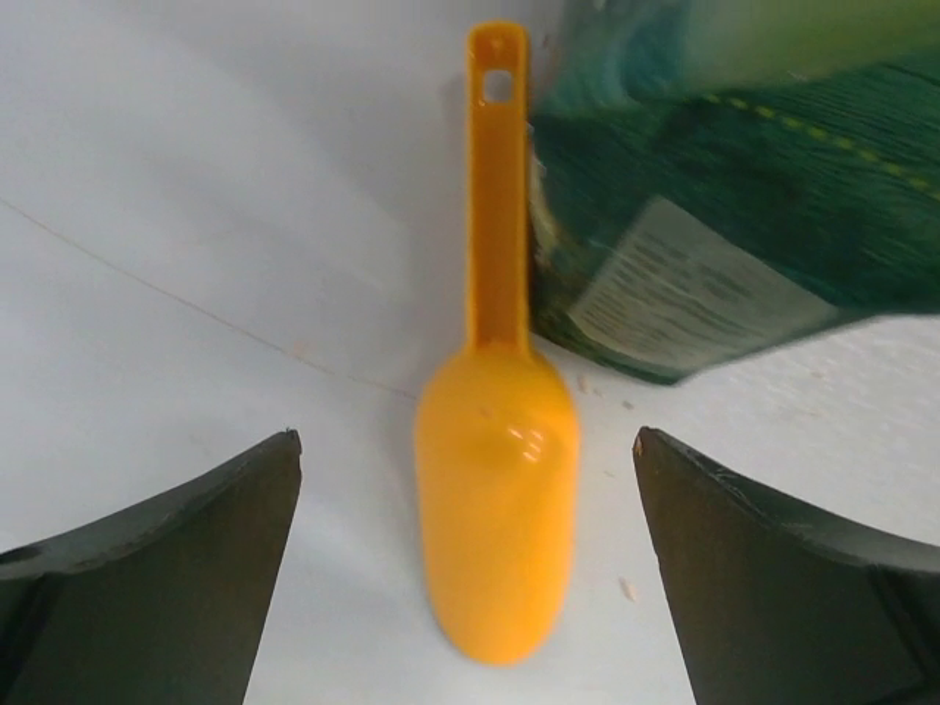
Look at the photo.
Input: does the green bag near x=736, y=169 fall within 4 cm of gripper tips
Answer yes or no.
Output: No.
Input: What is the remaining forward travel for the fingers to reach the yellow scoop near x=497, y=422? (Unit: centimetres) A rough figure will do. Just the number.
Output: 2
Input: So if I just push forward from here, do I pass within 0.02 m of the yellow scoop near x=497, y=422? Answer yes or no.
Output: No.
